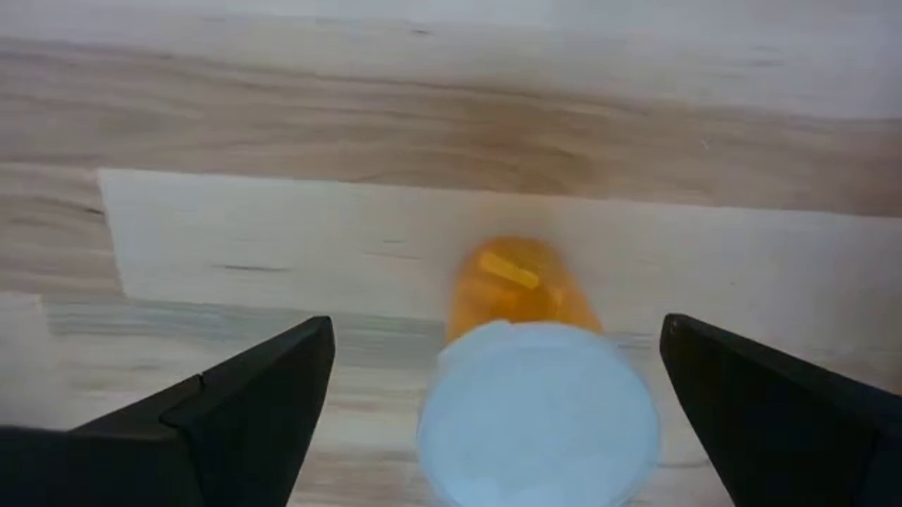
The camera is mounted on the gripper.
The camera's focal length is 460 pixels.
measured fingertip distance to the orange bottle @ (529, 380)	1.0 inches
